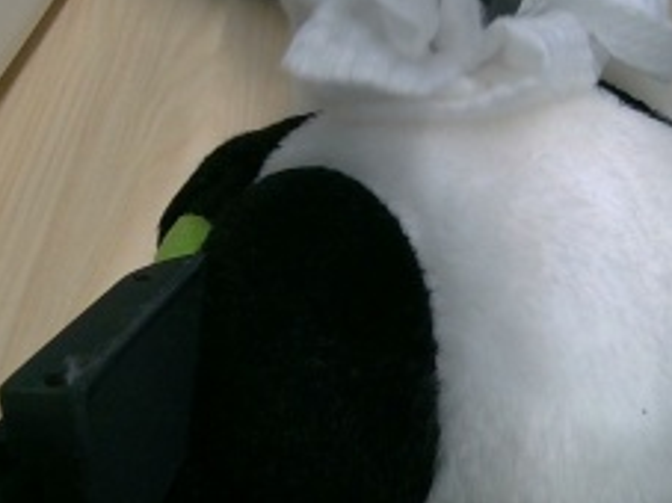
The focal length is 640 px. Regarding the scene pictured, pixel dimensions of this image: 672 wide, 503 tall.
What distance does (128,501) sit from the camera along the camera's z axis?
73 millimetres

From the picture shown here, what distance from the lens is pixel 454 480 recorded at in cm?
7.7

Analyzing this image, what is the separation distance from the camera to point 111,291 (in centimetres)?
8.6

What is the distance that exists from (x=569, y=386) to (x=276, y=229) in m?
0.046

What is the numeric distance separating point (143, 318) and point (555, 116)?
0.060 meters

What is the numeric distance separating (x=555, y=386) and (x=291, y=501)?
0.035 meters

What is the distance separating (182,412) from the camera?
87mm

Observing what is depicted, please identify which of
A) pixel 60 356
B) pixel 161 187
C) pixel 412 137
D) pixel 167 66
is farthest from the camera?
pixel 167 66

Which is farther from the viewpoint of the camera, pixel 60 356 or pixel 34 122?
pixel 34 122

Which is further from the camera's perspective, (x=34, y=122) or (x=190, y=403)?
(x=34, y=122)

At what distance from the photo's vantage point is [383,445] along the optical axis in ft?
0.257

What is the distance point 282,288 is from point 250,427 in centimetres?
1.9

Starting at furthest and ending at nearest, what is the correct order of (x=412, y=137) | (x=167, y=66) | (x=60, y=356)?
(x=167, y=66)
(x=412, y=137)
(x=60, y=356)

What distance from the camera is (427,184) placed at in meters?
0.088

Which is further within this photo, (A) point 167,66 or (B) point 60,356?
(A) point 167,66

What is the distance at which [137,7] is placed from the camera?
32.6cm

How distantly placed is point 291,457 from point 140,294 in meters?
0.028

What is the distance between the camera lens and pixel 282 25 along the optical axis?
30.9 centimetres

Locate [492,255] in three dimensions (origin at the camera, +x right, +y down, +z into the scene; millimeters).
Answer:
(21, 1, 82)

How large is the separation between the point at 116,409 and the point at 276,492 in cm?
2.3

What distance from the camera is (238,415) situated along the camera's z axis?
0.086 metres

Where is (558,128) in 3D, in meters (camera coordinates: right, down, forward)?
(0.031, -0.017, 0.087)

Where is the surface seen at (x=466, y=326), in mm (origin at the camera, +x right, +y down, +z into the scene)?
(17, 10, 81)
